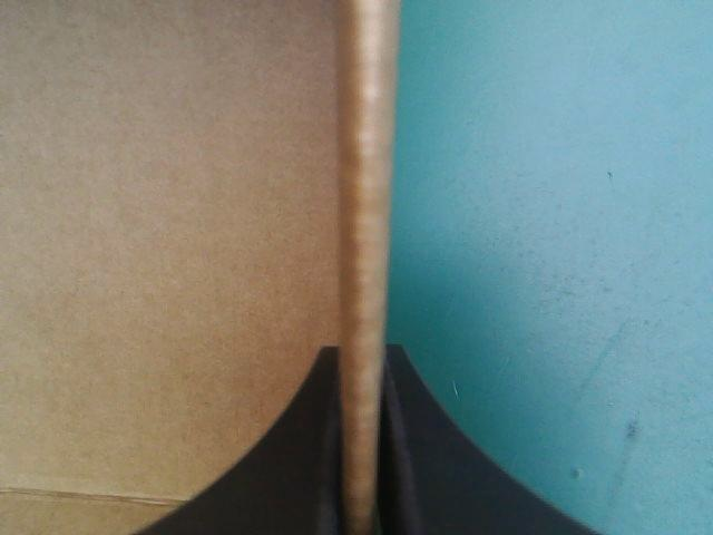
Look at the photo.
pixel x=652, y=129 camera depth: 33.0 cm
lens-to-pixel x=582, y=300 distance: 32.1 cm
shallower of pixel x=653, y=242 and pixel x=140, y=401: pixel x=140, y=401
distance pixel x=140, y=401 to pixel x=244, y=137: 8.7 cm
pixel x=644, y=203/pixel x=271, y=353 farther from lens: pixel x=644, y=203
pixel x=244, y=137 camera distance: 15.5 cm
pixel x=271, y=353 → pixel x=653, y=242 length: 24.8 cm
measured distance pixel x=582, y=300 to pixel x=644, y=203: 6.7 cm
